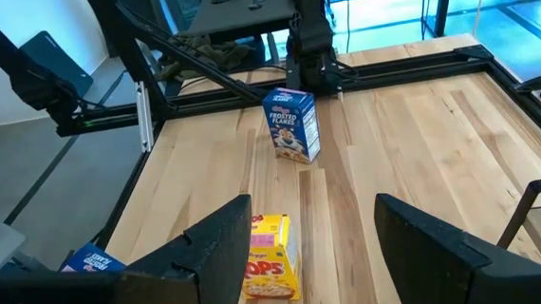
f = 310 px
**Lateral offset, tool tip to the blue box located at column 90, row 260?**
left 220 mm

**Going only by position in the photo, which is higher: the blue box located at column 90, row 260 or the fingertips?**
the fingertips

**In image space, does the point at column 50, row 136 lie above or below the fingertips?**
above

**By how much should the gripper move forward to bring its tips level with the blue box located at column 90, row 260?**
approximately 166 mm

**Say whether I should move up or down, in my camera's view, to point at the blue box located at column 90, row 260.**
down

